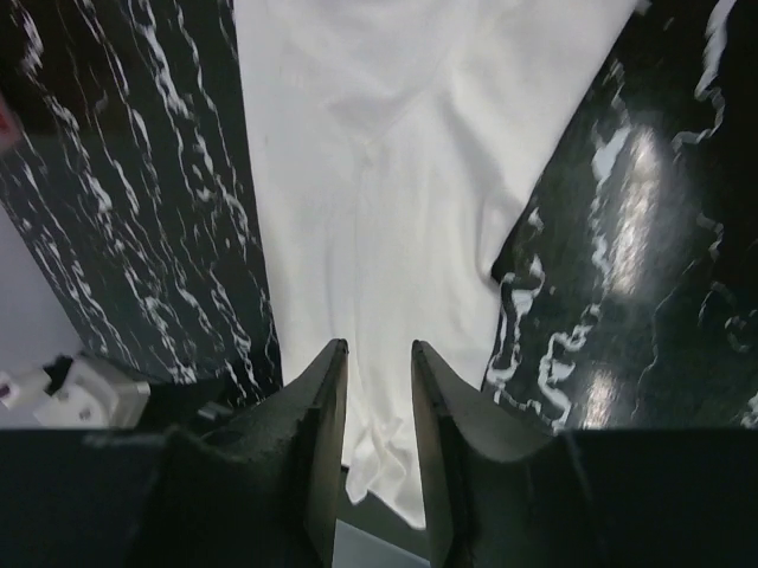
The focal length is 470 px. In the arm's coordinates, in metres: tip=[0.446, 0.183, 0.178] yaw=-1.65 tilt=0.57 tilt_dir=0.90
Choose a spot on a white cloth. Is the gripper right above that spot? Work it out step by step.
White cloth: pixel (406, 121)
Going straight down, the gripper lands at: (512, 189)
Error right in the image ≈ -0.064 m
Error up in the image ≈ 0.034 m
Image right, in the arm's axes = (cos(yaw), sin(yaw)) = (cos(-1.65), sin(-1.65)) = (-0.079, -0.997)
Image up, in the arm's axes = (-sin(yaw), cos(yaw)) = (0.997, -0.079)
Move = error right · image right + error up · image up = -0.064 · (-0.079, -0.997) + 0.034 · (0.997, -0.079) = (0.039, 0.061) m
Target = tip + move = (0.446, 0.183) + (0.039, 0.061) = (0.485, 0.244) m
Distance to move = √(0.039² + 0.061²) = 0.072 m
Lined up (within 0.02 m)? 0.072 ≥ 0.02, so no
